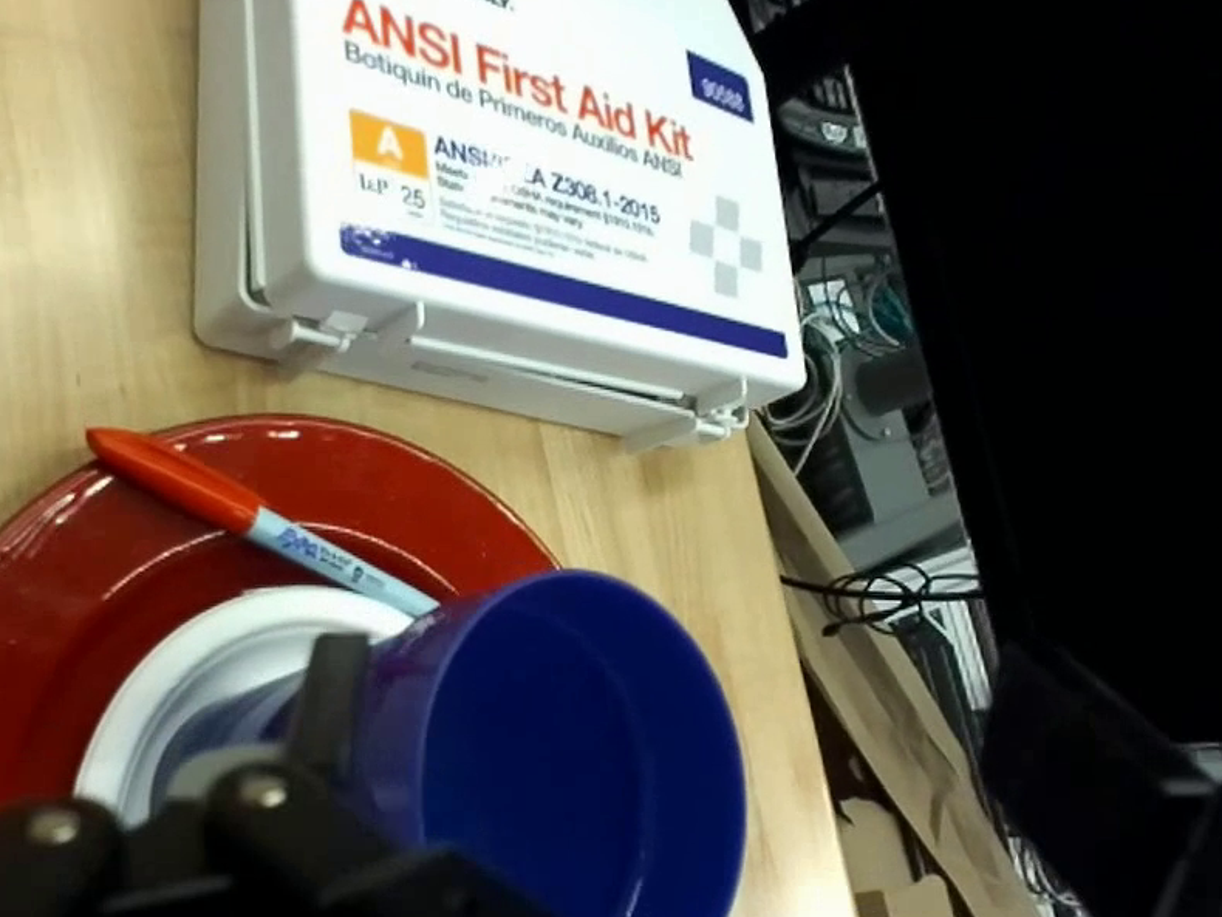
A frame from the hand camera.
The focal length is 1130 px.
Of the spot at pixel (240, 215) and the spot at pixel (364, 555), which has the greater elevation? the spot at pixel (240, 215)
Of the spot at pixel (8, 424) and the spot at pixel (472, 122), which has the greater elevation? the spot at pixel (472, 122)
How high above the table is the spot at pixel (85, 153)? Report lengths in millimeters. around 0 mm
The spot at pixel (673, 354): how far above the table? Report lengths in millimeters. around 71 mm
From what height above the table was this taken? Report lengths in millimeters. around 321 mm
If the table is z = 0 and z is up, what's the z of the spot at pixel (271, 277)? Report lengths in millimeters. around 50 mm
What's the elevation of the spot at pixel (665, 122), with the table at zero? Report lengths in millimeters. around 73 mm
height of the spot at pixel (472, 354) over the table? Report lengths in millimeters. around 48 mm
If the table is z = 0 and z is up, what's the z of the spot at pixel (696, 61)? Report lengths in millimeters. around 73 mm
